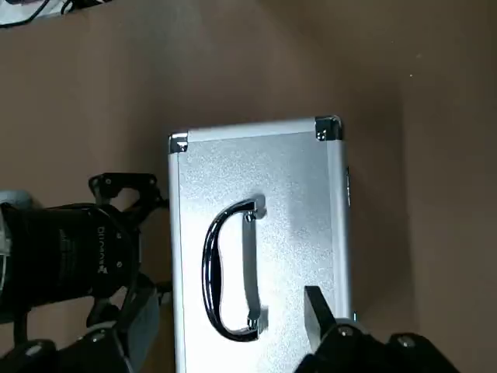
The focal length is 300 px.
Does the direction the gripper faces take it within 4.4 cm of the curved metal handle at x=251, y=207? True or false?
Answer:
true
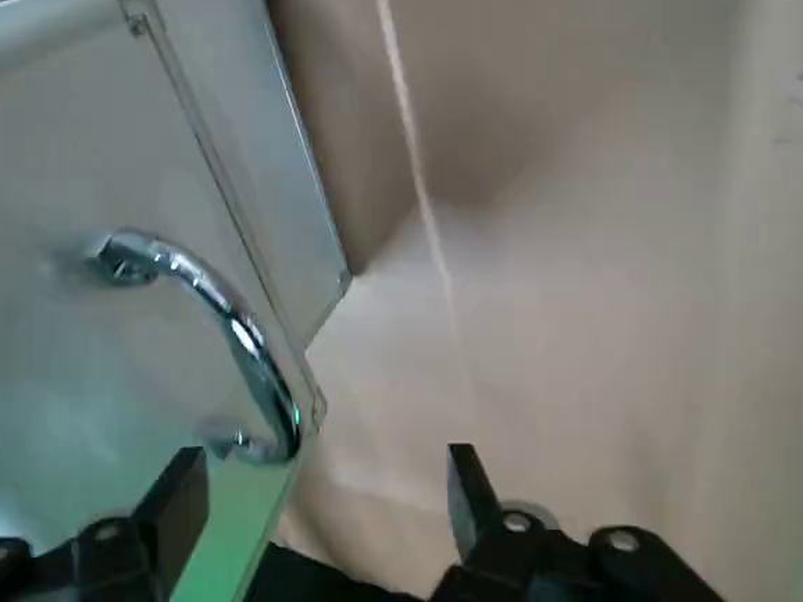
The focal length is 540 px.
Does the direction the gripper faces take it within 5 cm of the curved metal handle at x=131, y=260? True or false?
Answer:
false
